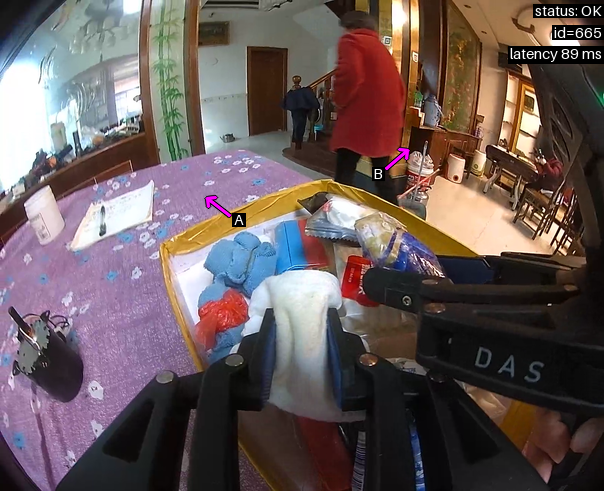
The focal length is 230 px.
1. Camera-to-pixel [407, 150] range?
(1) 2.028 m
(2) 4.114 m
(1) 2.028 m
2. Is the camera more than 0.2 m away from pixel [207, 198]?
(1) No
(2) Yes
(2) Yes
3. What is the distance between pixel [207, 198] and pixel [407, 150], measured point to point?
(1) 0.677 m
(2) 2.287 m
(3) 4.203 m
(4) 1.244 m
(2) 2.287 m
